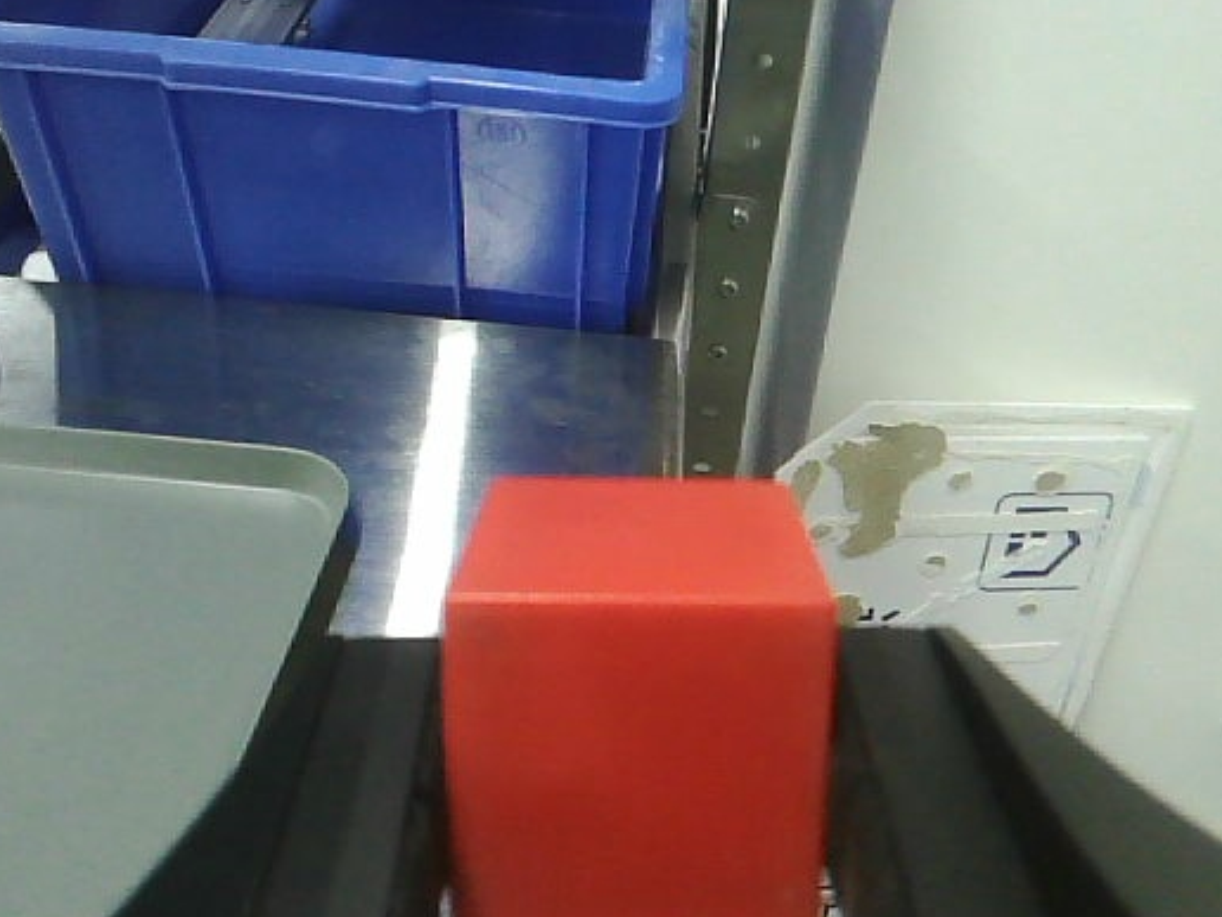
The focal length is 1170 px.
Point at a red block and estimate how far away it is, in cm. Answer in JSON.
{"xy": [640, 640], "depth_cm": 9.8}
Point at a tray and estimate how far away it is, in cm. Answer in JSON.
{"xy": [93, 598], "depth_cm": 42.0}
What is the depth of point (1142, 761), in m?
1.093
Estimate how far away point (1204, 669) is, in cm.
102.2
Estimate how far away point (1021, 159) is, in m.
0.779
